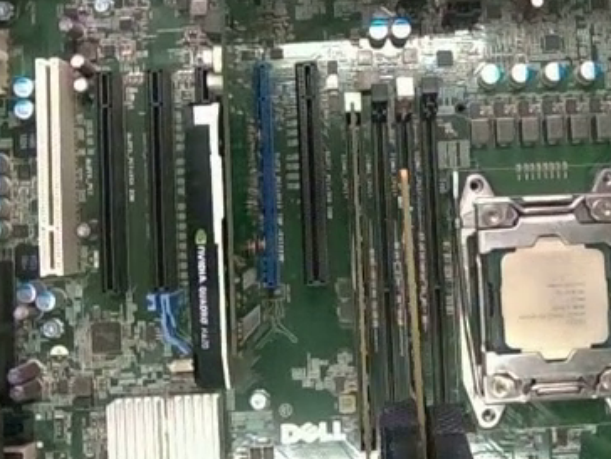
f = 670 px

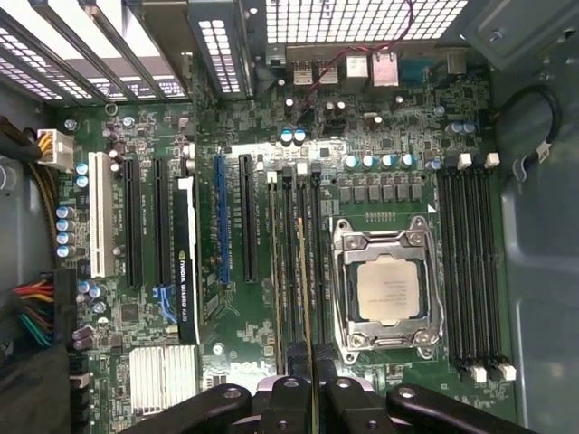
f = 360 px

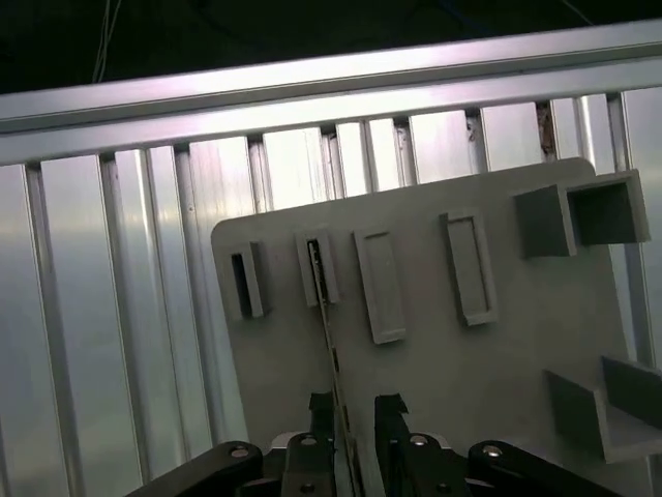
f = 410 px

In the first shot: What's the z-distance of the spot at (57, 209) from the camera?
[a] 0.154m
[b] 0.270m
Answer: b
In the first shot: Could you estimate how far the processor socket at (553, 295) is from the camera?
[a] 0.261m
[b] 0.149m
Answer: a
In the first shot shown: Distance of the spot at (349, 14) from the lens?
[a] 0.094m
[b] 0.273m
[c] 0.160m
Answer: b
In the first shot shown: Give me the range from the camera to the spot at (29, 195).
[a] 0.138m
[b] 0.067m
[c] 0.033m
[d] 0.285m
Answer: d
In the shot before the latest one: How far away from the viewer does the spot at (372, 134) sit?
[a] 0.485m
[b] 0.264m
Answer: b
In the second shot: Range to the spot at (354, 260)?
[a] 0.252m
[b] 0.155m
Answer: a
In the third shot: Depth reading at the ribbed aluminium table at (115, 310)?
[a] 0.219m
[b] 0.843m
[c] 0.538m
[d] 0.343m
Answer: a
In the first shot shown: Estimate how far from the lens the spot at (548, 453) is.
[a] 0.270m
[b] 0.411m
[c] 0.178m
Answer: a
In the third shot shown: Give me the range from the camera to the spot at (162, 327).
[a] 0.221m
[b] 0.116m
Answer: a
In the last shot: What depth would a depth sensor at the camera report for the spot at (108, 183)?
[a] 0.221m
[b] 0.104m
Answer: a
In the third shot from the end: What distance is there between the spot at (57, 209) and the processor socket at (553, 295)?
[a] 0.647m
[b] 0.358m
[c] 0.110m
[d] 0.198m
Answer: d
